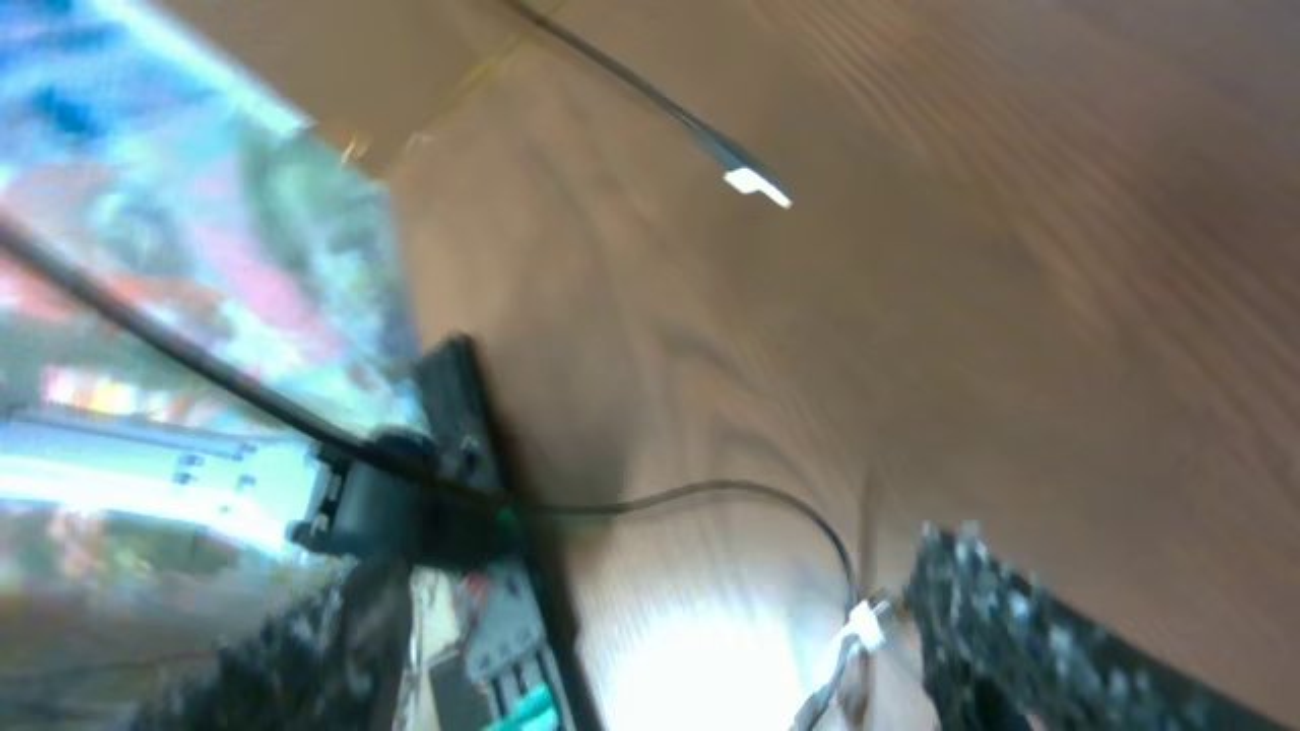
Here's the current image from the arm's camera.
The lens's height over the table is 40.0 centimeters.
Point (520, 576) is 2.5 centimeters above the table.
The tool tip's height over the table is 31.2 centimeters.
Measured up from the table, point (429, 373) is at 1.7 centimeters.
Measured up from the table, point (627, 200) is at 0.0 centimeters.
